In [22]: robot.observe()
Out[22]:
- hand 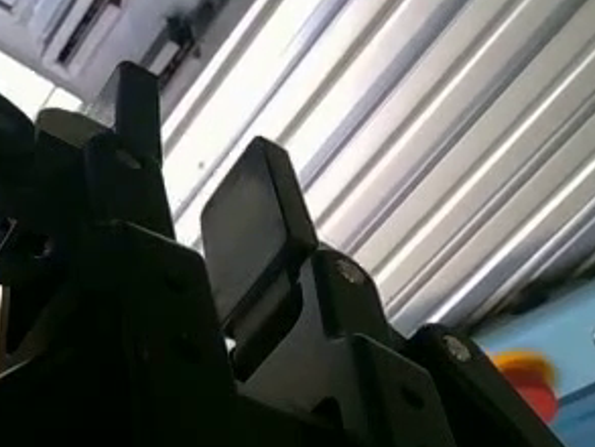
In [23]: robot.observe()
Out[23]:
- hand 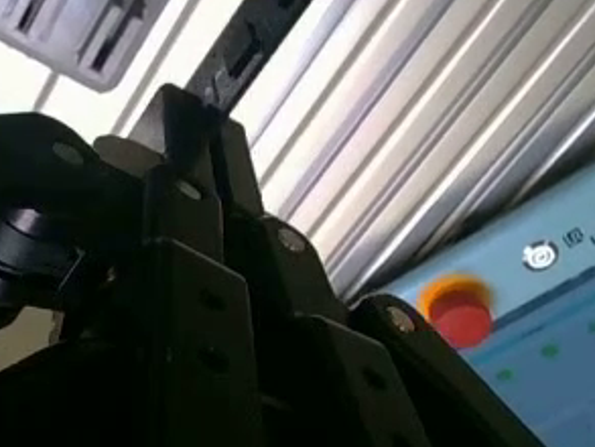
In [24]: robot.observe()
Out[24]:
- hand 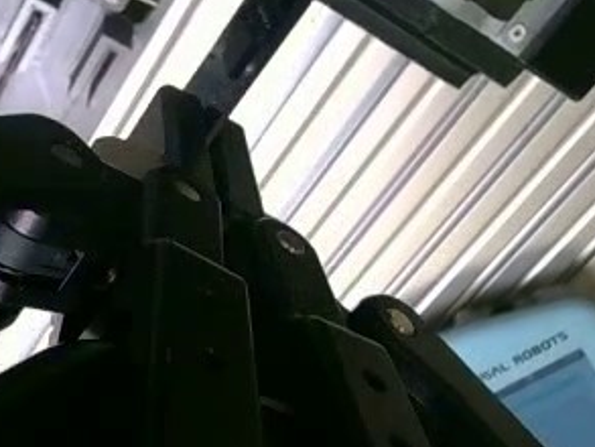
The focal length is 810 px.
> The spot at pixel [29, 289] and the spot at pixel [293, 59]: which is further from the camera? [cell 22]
The spot at pixel [293, 59]
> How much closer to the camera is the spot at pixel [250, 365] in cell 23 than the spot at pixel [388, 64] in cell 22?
25.3 centimetres
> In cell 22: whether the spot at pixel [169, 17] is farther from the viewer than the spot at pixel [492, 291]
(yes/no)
No
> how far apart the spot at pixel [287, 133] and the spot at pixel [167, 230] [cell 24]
30.5 centimetres
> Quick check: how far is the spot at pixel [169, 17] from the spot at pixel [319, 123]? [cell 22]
8.2 centimetres
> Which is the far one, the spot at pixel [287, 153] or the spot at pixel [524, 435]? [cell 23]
The spot at pixel [287, 153]
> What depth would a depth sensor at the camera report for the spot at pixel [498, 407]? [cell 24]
10.9 centimetres
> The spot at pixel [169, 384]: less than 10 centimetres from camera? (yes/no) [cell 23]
Yes
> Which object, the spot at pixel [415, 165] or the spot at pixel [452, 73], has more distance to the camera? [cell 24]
The spot at pixel [415, 165]
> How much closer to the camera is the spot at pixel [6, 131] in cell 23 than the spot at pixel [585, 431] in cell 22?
32.4 centimetres
